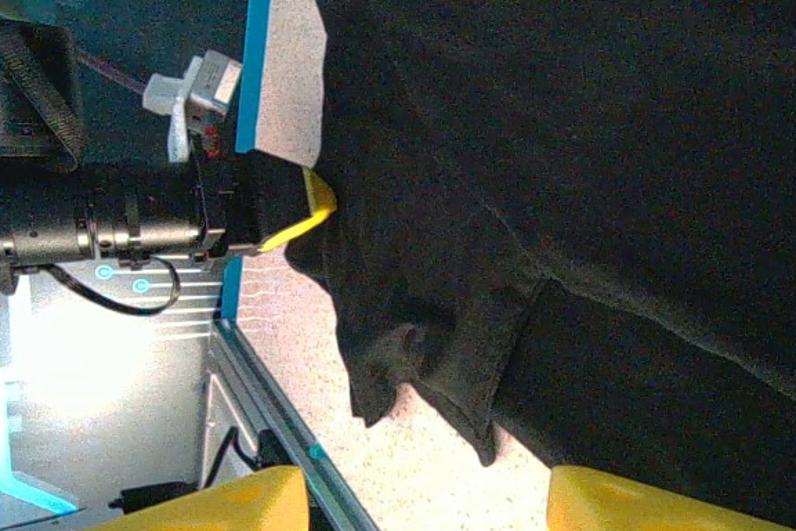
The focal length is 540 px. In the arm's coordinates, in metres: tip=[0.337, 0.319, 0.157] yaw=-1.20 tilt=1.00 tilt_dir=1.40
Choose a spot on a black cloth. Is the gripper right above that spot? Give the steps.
Black cloth: pixel (614, 133)
Going straight down, the gripper lands at: (763, 390)
Error right in the image ≈ -0.052 m
Error up in the image ≈ 0.095 m
Image right, in the arm's axes = (cos(yaw), sin(yaw)) = (cos(-1.20), sin(-1.20)) = (0.362, -0.932)
Image up, in the arm's axes = (-sin(yaw), cos(yaw)) = (0.932, 0.362)
Move = error right × image right + error up × image up = -0.052 × (0.362, -0.932) + 0.095 × (0.932, 0.362) = (0.070, 0.083) m
Target = tip + move = (0.337, 0.319) + (0.070, 0.083) = (0.407, 0.402) m
Distance to move = √(0.070² + 0.083²) = 0.109 m
Lined up (within 0.02 m)? 0.109 ≥ 0.02, so no
